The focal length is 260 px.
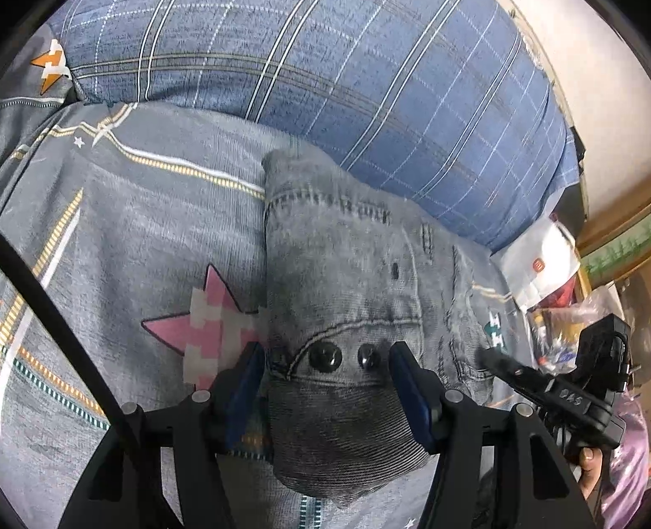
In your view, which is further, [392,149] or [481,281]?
[481,281]

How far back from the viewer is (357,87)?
9.86 inches

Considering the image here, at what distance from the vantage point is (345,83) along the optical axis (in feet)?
0.80

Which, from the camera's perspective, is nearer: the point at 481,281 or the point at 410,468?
the point at 410,468

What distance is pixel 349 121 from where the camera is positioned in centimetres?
28.6

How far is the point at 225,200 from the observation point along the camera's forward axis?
19.0 centimetres

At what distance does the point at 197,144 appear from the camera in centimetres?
20.1

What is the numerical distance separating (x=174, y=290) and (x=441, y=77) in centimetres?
38.8

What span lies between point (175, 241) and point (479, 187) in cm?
49.3

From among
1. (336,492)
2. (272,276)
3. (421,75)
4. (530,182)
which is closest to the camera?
(336,492)

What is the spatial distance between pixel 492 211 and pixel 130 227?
603 millimetres

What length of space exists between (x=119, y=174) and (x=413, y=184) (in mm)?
391

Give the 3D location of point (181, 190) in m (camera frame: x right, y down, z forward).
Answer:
(-0.111, -0.059, 0.170)

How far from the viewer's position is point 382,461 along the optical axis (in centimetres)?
8.9

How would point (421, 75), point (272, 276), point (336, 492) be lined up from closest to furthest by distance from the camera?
point (336, 492) < point (272, 276) < point (421, 75)

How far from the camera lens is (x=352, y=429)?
9.8 centimetres

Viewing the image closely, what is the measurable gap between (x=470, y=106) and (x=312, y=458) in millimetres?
450

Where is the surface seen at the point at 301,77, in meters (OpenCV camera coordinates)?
(-0.027, -0.209, 0.228)

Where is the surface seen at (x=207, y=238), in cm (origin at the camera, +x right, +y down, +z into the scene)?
(-8.3, -1.9, 16.5)

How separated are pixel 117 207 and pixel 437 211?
47.6cm

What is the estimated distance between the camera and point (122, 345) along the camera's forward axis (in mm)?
102

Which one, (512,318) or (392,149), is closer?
(392,149)

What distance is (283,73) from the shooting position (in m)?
0.22
